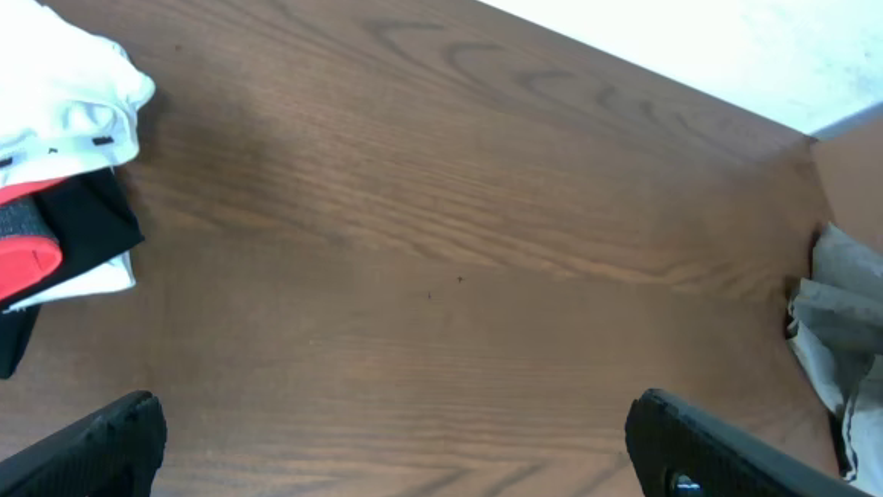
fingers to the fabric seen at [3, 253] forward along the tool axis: 0.137 m
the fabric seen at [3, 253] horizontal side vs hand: Left
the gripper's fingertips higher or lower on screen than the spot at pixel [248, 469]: Higher
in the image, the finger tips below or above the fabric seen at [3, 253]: Below
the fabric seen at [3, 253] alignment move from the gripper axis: Left by 0.189 m, down by 0.036 m
